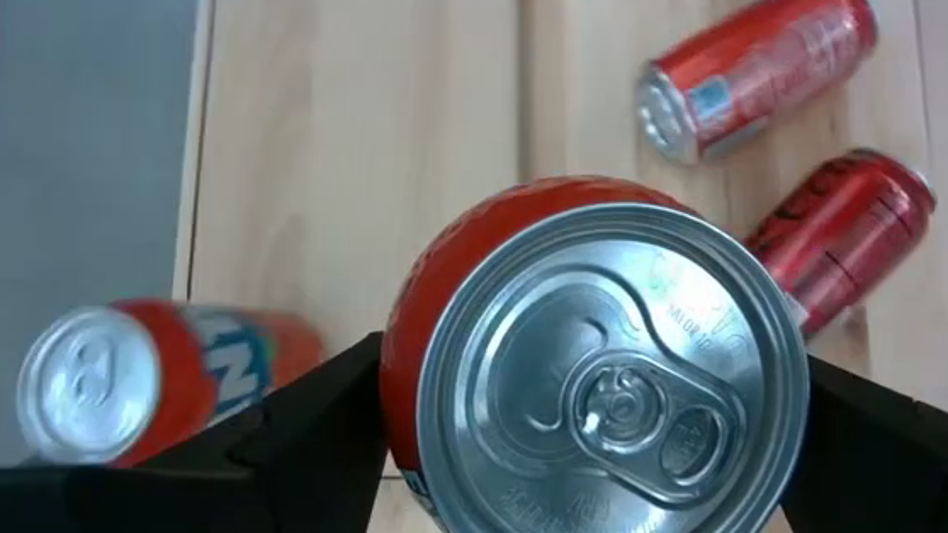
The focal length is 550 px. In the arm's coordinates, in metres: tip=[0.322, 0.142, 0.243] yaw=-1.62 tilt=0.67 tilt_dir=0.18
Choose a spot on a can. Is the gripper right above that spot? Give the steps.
Can: at (593, 360)
Going straight down, the gripper lands at: (568, 359)
Offset right in the picture ≈ 0.006 m
Offset up in the picture ≈ -0.005 m
Picture right, in the arm's axes = (cos(yaw), sin(yaw)) = (cos(-1.62), sin(-1.62)) = (-0.049, -0.999)
Picture up, in the arm's axes = (-sin(yaw), cos(yaw)) = (0.999, -0.049)
Move = offset right * picture right + offset up * picture up = 0.006 * (-0.049, -0.999) + (-0.005) * (0.999, -0.049) = (-0.005, -0.006) m
New position = tip + move = (0.322, 0.142) + (-0.005, -0.006) = (0.317, 0.136) m
Distance to move = sqrt((-0.005)^2 + (-0.006)^2) = 0.008 m
Lined up (within 0.02 m)? 0.008 < 0.02, so yes
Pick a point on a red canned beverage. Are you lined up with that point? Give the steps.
Red canned beverage: at (836, 238)
Going straight down, the gripper lands at: (568, 359)
Offset right in the picture ≈ 0.117 m
Offset up in the picture ≈ 0.077 m
Picture right, in the arm's axes = (cos(yaw), sin(yaw)) = (cos(-1.62), sin(-1.62)) = (-0.049, -0.999)
Picture up, in the arm's axes = (-sin(yaw), cos(yaw)) = (0.999, -0.049)
Move = offset right * picture right + offset up * picture up = 0.117 * (-0.049, -0.999) + 0.077 * (0.999, -0.049) = (0.071, -0.121) m
New position = tip + move = (0.322, 0.142) + (0.071, -0.121) = (0.393, 0.021) m
Distance to move = sqrt(0.071^2 + (-0.121)^2) = 0.140 m
Lined up (within 0.02 m)? 0.140 >= 0.02, so no
